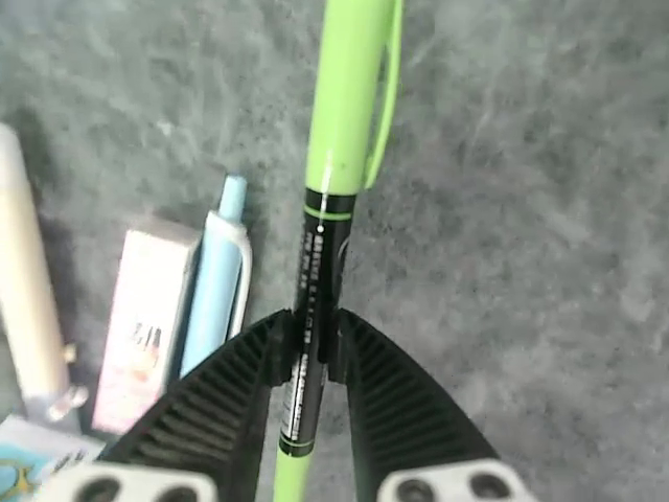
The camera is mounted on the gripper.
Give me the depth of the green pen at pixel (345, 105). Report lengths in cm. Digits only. 9.5
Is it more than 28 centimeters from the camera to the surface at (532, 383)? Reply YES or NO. NO.
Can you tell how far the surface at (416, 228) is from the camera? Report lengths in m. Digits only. 0.128
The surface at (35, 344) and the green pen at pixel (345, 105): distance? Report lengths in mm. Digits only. 105
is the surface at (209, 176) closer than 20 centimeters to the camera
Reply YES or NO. YES.
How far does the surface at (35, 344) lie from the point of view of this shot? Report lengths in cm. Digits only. 12.7
